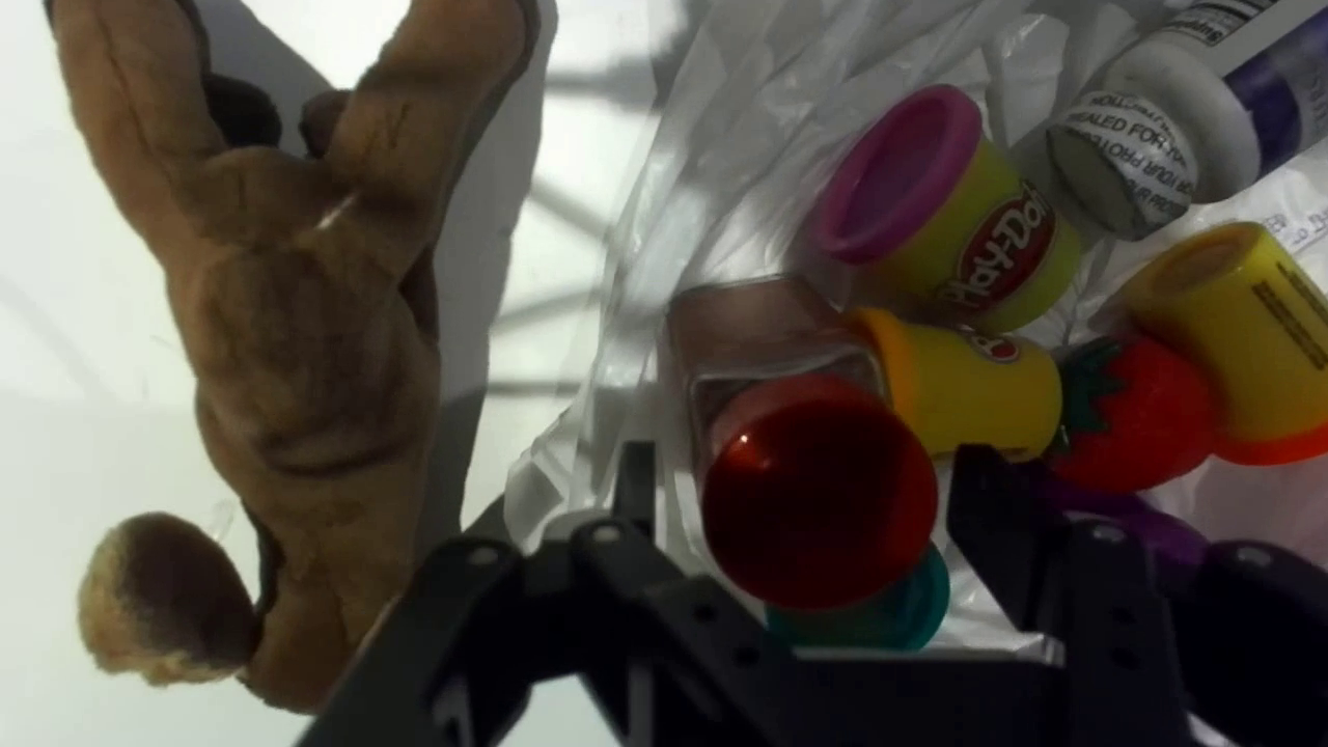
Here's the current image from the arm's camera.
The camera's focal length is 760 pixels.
Operator: In a Ken Burns effect going from the red-lidded jar to the white bottle near (1193, 114), does the view drift left or right?
Robot: Right
Operator: Scanning this photo from bottom to top, which do you reach first, the white bottle near (1193, 114) or the red-lidded jar?
Robot: The red-lidded jar
Operator: Does the right side of the frame lie nearer to the magenta-lidded Play-Doh tub near (955, 217) than the left side does?
Robot: Yes
Operator: The little yellow tub near (991, 399) would end up on which side, right or left, if the picture were turned through 180°?
Robot: Left
Operator: After a horizontal flip of the picture, which one should I tell a viewer is the leftmost, the white bottle near (1193, 114) or the red-lidded jar?
Robot: The white bottle
Operator: If the orange-lidded tub near (1245, 331) were slid straight up to the top edge of the photo, would it still be in the right half?
Robot: Yes
